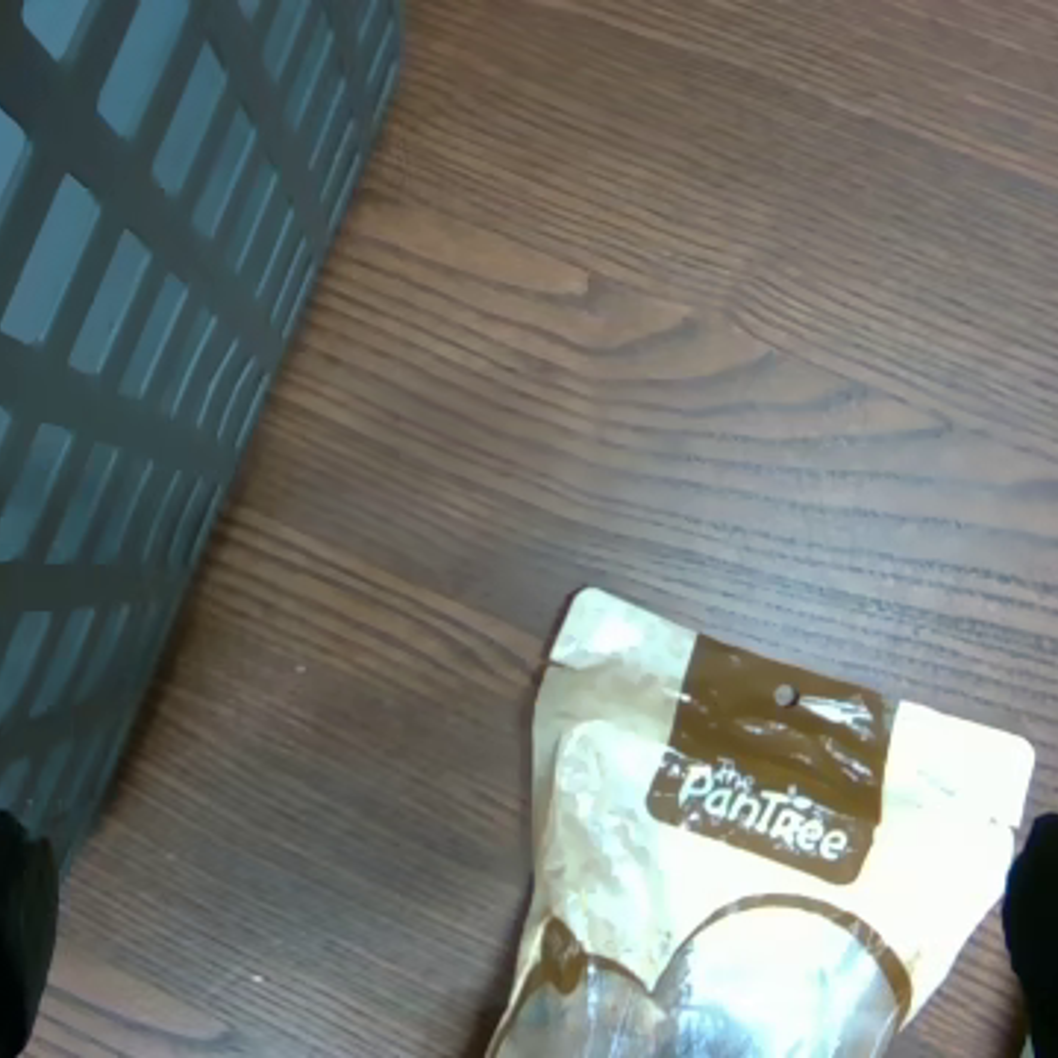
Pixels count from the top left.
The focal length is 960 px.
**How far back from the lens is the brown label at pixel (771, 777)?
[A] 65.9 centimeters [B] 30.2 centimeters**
[B] 30.2 centimeters

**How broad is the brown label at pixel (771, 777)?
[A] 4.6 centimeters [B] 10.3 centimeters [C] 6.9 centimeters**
[C] 6.9 centimeters

